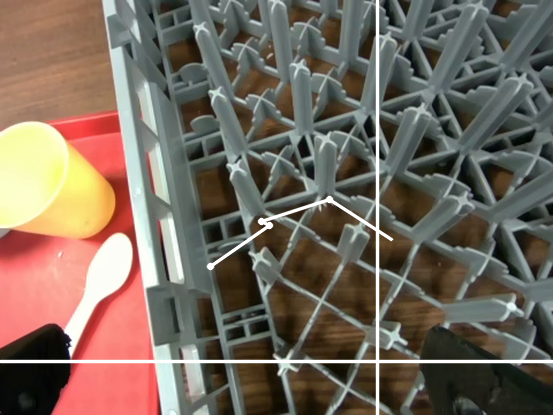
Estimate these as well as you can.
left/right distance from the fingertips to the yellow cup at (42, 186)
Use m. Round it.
0.16 m to the left
